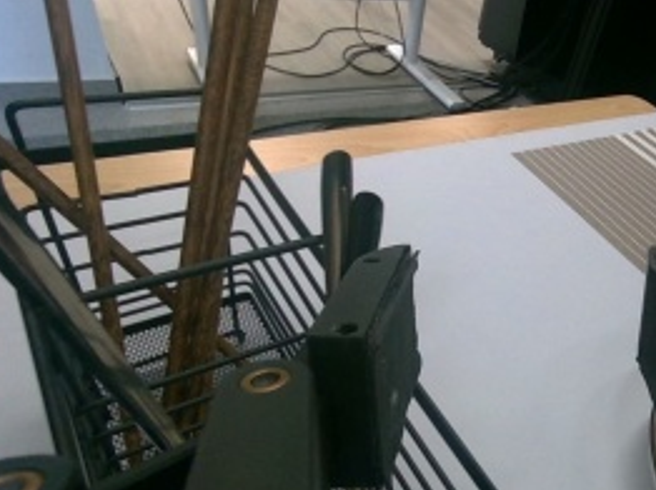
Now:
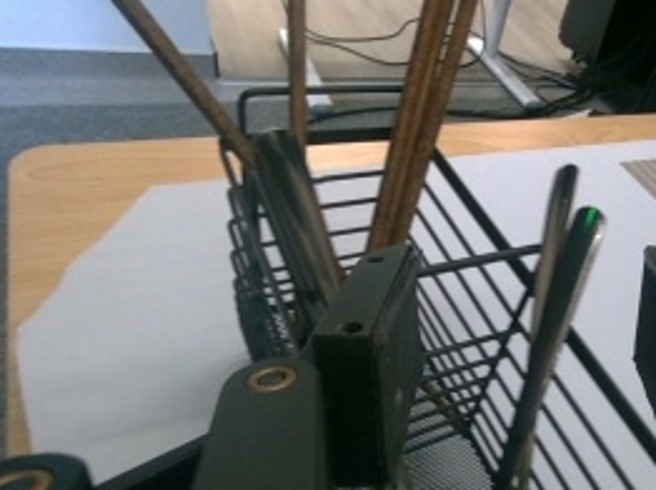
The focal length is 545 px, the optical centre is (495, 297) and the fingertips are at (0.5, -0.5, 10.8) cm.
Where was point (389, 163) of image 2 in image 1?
[197, 169]
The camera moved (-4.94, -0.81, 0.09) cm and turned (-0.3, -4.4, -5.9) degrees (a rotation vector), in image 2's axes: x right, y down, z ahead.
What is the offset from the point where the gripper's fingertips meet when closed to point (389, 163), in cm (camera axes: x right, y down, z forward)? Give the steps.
Same point in image 1: (197, 169)
Lens distortion: small
Without the rotation = (197, 169) rotated by (0.3, 4.4, 5.9) degrees = (263, 144)
Disparity in x = 263 - 389 = -126 px
Pixels from centre = 263 - 495 = -232 px
Depth = (focal length × move right - pixels from centre × move ahead) / disparity = (545 × (-4.94) - (-232) × 0.09) / (-126) = (-2692.3 - (-20.88)) / (-126) = -2671.42 / (-126) = 21.2 cm
Right of the camera = (x - centre x) × depth / focal length = (389 - 495) × 21.2 / 545 = -4.1 cm
Down from the camera = (y - centre y) × depth / focal length = (163 - 297) × 21.2 / 545 = -5.2 cm
Offset = (right, down, depth) - fingertips = (-4.1, -5.2, 21.2) - (0.5, -0.5, 10.8) = (-4.6, -4.7, 10.4) cm
Between the fingers? no
